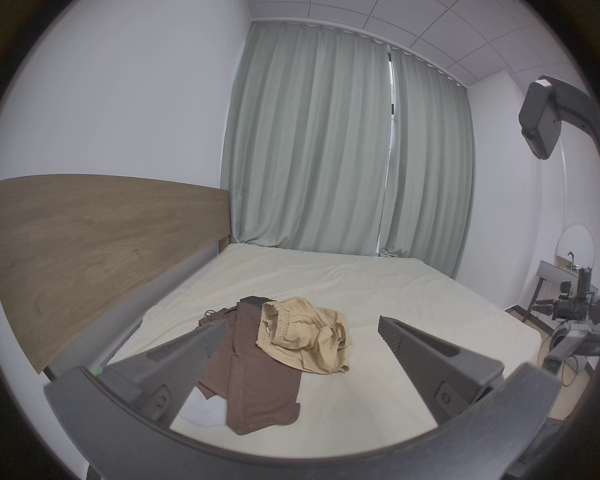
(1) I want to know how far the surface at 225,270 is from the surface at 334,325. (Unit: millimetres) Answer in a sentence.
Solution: In the real scene, the surface at 225,270 and the surface at 334,325 are separated by 682mm, point to point.
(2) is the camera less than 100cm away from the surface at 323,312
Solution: yes
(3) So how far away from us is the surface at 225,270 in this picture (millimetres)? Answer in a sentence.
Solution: The surface at 225,270 appears at a camera distance of 888mm.
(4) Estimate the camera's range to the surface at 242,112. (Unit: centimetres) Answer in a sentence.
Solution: In this image, the depth of the surface at 242,112 is roughly 111.1cm.
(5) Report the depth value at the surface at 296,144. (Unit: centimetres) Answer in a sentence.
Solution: The surface at 296,144 has a depth from the camera of 128.2cm.
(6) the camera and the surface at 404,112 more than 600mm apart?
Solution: yes
